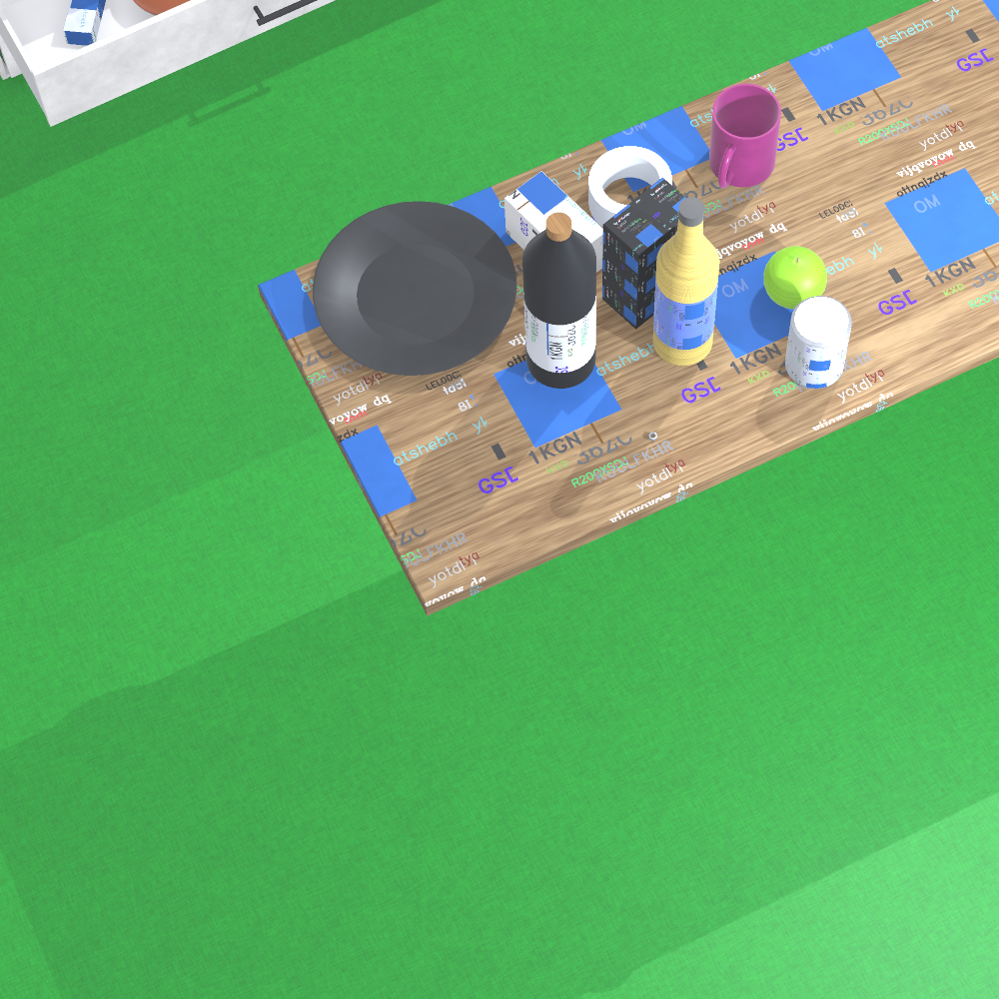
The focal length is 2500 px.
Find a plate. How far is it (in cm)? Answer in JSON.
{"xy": [415, 288], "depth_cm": 322.7}
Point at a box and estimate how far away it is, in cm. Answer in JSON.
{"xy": [637, 251], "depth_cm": 304.1}
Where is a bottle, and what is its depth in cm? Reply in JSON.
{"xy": [559, 304], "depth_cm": 297.7}
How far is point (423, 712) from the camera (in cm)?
369.6
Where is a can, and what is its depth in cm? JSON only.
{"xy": [817, 342], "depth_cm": 305.0}
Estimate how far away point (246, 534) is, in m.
3.84
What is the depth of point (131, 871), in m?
3.60
